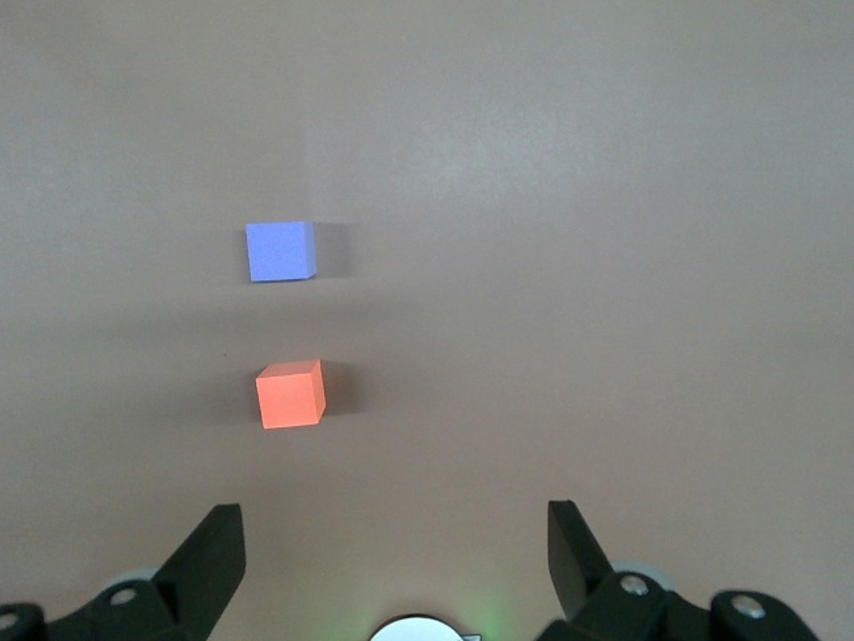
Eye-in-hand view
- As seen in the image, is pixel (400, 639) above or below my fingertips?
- below
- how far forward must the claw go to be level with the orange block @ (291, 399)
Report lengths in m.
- 0.407 m
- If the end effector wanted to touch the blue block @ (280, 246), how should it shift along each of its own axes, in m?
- 0.143 m left; 0.095 m up; 0.394 m forward
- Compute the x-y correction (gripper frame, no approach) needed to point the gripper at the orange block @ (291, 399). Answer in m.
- 0.140 m left; 0.074 m down
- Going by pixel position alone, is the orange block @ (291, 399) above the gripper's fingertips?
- yes
